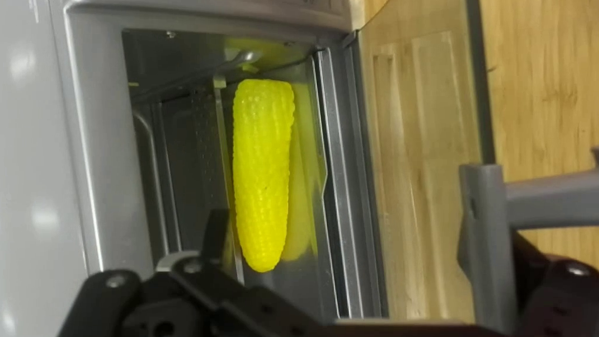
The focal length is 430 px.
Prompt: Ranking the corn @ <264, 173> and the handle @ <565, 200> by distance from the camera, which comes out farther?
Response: The corn.

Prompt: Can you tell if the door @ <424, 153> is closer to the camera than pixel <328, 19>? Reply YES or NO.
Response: NO.

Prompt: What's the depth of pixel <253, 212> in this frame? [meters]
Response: 0.345 meters.

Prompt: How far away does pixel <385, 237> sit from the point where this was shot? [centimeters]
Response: 32.4 centimeters.

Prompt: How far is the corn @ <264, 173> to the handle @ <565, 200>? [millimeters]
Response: 232 millimeters.

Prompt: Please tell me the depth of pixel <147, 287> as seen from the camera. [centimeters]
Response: 11.1 centimeters.

